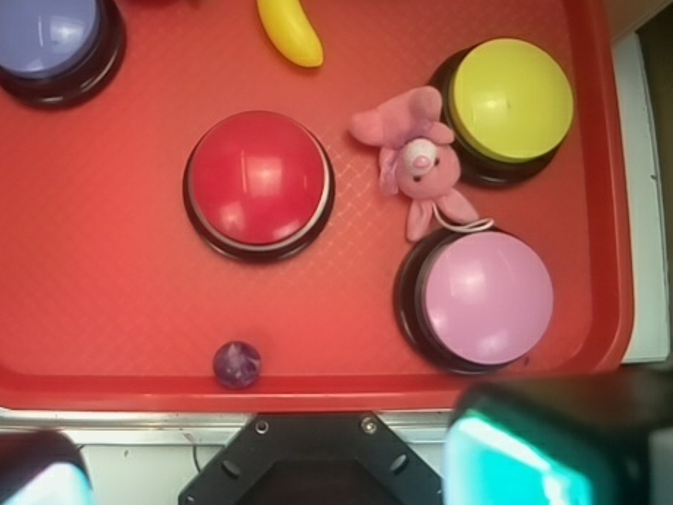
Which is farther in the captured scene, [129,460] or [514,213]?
[514,213]

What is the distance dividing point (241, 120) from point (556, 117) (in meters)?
0.173

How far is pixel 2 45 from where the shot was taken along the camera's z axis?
0.248 meters

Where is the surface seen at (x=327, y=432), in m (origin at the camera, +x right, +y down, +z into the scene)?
(-0.004, 0.099, 0.259)

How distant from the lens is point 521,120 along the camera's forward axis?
0.274 m

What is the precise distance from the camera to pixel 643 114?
34.0cm

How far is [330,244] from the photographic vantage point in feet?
0.948

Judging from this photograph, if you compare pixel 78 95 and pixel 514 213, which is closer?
pixel 78 95

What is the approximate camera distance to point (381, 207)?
0.970 ft

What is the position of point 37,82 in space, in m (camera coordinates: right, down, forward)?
(-0.169, -0.099, 0.256)

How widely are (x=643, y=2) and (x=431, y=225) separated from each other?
0.608 ft

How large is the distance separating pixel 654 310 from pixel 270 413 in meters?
0.255

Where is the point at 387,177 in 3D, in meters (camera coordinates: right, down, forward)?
(0.029, -0.043, 0.283)

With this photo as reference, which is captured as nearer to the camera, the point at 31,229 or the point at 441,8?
the point at 31,229

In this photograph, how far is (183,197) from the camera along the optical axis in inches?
11.06

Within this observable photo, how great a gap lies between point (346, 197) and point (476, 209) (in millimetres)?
80

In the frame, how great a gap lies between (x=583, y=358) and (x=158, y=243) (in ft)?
0.874

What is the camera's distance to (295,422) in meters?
0.260

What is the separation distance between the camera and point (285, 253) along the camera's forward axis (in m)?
0.269

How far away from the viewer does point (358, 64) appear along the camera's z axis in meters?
0.305

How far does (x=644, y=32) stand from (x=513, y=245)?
20.5 centimetres
